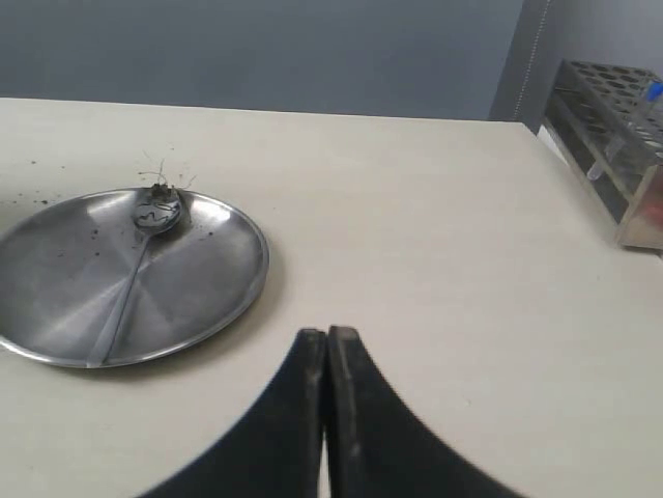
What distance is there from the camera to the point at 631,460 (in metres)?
0.305

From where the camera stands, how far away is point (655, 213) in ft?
1.492

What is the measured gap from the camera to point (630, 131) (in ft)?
1.540

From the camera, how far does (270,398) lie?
84mm

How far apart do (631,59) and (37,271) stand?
3.011 ft

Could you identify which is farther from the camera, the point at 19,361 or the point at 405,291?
the point at 405,291

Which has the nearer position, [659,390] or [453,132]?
[659,390]

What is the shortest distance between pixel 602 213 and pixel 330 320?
1.012 ft

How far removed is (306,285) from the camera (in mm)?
402

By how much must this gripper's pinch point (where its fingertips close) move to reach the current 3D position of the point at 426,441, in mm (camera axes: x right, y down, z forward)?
(14, -2, -48)

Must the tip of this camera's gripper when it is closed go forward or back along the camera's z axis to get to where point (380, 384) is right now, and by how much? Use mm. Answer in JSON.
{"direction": "back", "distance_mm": 31}

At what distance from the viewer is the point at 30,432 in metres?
0.289

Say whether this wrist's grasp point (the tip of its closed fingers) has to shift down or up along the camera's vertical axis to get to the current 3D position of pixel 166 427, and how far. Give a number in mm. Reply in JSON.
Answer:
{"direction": "down", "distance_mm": 83}

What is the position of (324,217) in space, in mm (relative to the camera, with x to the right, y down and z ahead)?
(-5, -10, 483)

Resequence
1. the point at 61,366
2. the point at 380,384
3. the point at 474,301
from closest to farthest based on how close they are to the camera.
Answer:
1. the point at 380,384
2. the point at 61,366
3. the point at 474,301

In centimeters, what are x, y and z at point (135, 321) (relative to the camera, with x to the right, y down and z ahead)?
(-13.4, 6.4, 35.2)

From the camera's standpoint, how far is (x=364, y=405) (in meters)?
0.082

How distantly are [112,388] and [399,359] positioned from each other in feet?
0.604

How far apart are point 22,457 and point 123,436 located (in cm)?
5.2

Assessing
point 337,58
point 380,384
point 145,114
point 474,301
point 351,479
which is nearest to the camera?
point 351,479

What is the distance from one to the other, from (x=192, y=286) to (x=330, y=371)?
0.309 metres

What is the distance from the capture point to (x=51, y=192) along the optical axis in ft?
1.556

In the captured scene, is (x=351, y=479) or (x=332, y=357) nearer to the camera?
(x=351, y=479)

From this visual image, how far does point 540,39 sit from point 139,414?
1059 mm

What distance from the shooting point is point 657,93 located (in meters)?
0.528

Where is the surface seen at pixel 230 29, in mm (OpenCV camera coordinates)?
(-161, -320, 828)

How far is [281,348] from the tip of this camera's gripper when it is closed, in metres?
0.238
